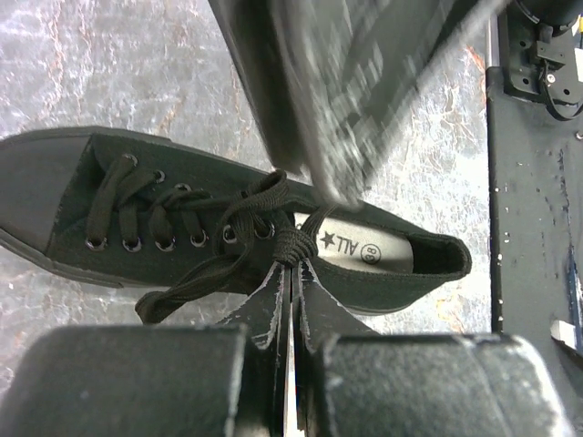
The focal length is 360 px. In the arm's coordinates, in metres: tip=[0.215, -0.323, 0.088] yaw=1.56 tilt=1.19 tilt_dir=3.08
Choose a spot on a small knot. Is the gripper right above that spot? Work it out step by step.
Small knot: pixel (291, 244)
Spot straight below the gripper: (292, 264)
Gap right in the image: about -0.001 m
Gap up in the image: about 0.008 m
Image right, in the arm's axes = (cos(yaw), sin(yaw)) = (cos(1.56), sin(1.56)) = (0.011, 1.000)
Image up, in the arm's axes = (-sin(yaw), cos(yaw)) = (-1.000, 0.011)
Move = gap right * image right + gap up * image up = -0.001 * (0.011, 1.000) + 0.008 * (-1.000, 0.011) = (-0.008, -0.001) m
Target = tip + move = (0.215, -0.323) + (-0.008, -0.001) = (0.207, -0.324) m
Length of the move = sqrt((-0.008)^2 + (-0.001)^2) = 0.008 m
Lined up (within 0.02 m)? 0.008 < 0.02, so yes
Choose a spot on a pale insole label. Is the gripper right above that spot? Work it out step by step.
Pale insole label: pixel (351, 248)
Spot straight below the gripper: (292, 264)
Gap right in the image: about 0.044 m
Gap up in the image: about 0.021 m
Image right, in the arm's axes = (cos(yaw), sin(yaw)) = (cos(1.56), sin(1.56)) = (0.011, 1.000)
Image up, in the arm's axes = (-sin(yaw), cos(yaw)) = (-1.000, 0.011)
Move = gap right * image right + gap up * image up = 0.044 * (0.011, 1.000) + 0.021 * (-1.000, 0.011) = (-0.021, 0.044) m
Target = tip + move = (0.215, -0.323) + (-0.021, 0.044) = (0.194, -0.279) m
Length of the move = sqrt((-0.021)^2 + 0.044^2) = 0.049 m
Lined up (within 0.02 m)? 0.049 >= 0.02, so no
